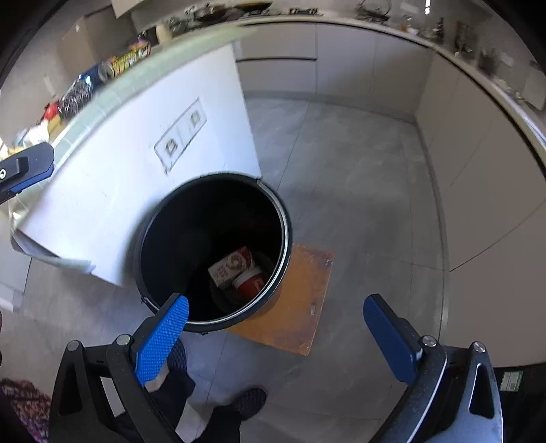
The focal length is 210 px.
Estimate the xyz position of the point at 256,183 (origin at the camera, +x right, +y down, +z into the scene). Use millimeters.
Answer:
(-27, -73, 294)

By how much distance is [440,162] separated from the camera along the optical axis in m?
0.893

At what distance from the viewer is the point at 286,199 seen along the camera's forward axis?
41.85 inches

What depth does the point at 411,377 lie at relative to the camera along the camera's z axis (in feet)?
0.173

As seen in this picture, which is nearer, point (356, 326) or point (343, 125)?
point (356, 326)

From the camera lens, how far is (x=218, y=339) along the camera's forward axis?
0.798 m

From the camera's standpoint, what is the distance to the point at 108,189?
0.840 feet

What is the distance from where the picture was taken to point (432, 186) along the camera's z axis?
1015 millimetres

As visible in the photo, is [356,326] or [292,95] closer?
[356,326]

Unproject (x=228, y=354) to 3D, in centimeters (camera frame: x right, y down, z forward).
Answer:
(-19.8, 50.6, 76.6)

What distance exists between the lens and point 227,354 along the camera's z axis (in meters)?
0.767

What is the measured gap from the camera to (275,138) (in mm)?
1289

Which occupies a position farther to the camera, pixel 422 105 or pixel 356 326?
pixel 422 105

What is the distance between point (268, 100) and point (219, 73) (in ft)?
4.383

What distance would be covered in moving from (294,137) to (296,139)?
1.9 cm

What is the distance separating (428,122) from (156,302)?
1.678 meters

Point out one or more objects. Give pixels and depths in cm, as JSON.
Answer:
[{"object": "orange board", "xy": [300, 307], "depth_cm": 44.3}, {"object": "carton", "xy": [230, 266], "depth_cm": 44.4}]

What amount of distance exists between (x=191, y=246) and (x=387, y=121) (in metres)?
1.671
